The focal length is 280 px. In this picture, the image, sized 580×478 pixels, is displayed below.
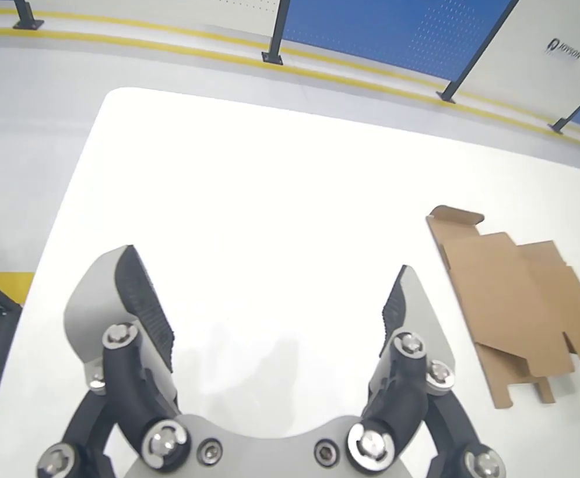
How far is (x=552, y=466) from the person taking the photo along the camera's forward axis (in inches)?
8.70

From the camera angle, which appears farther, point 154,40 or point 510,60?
point 510,60

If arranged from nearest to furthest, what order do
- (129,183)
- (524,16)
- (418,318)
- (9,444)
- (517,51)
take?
(418,318)
(9,444)
(129,183)
(524,16)
(517,51)

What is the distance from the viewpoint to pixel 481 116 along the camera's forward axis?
7.656 ft

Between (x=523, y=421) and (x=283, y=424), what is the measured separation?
0.739 feet

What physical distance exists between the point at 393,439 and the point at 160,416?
0.06m

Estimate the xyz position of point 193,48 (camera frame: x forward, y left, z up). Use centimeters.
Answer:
(165.9, 57.6, 114.8)

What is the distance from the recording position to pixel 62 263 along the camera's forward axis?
207 millimetres

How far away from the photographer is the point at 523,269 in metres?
0.30

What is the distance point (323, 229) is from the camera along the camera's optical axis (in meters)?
0.31

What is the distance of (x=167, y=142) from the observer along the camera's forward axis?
0.32 m

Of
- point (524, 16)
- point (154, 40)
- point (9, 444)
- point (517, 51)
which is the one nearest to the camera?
point (9, 444)

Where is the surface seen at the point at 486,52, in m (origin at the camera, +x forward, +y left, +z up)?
(2.057, -1.409, 1.343)

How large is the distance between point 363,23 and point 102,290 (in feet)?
7.43

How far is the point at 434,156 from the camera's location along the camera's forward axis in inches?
18.24

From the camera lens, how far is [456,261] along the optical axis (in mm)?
325

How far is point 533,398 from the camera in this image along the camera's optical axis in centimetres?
25.7

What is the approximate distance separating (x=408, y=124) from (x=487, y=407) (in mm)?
1985

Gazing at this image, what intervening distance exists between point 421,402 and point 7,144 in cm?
151.1

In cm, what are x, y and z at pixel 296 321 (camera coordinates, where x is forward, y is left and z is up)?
(23.7, -0.6, -7.1)

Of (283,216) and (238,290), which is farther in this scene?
(283,216)

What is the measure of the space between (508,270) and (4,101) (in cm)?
179.3

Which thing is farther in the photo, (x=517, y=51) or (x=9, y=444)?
(x=517, y=51)
